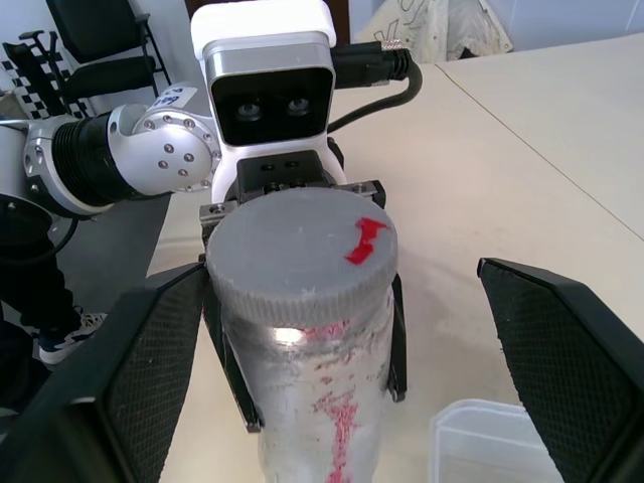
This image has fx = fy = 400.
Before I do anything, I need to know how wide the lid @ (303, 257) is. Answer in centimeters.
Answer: 4.3 cm
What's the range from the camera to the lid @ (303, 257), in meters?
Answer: 0.088 m
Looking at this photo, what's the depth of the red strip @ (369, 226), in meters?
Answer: 0.095 m
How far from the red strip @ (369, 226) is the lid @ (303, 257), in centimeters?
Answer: 1.9 cm
